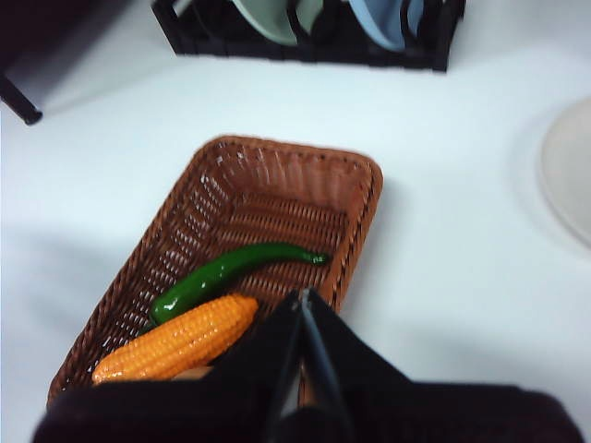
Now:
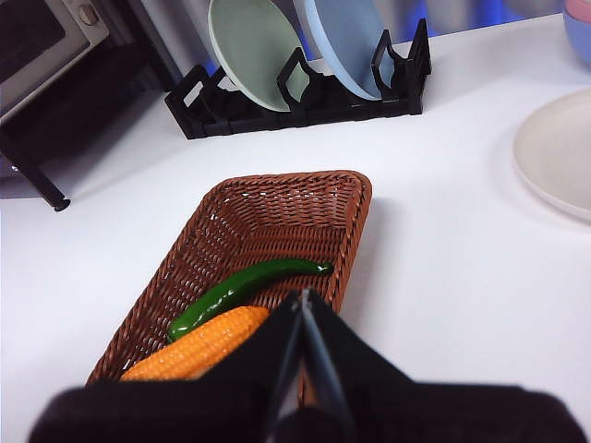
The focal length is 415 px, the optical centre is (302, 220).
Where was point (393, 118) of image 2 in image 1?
[413, 71]
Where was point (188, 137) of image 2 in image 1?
[176, 52]
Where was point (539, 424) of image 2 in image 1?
on the gripper
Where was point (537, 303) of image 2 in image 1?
[530, 331]
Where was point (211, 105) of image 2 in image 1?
[204, 18]
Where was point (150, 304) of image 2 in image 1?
[133, 277]
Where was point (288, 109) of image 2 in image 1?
[295, 41]
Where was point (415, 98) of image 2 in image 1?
[442, 54]
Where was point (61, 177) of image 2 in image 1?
[30, 81]
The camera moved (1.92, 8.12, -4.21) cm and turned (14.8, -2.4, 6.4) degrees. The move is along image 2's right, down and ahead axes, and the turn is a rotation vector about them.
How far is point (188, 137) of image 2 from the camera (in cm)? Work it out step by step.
Match in image 1: (176, 52)
Lens distortion: small
Corrected for the turn = (176, 52) rotated by (-14.8, 2.4, -6.4) degrees = (191, 181)
Shift in y = 181 - 137 = 44 px
Pixels from centre = 181 - 220 = -39 px
Depth = (focal length * move down - pixels from centre * move ahead) / shift = (415 * 8.12 - (-39) * (-4.21)) / 44 = (3369.8 - 164.19) / 44 = 3205.61 / 44 = 72.9 cm
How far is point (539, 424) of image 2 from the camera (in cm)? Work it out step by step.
Match in image 1: it moves with the camera, so can't triangulate
Depth ~ 5.3 cm
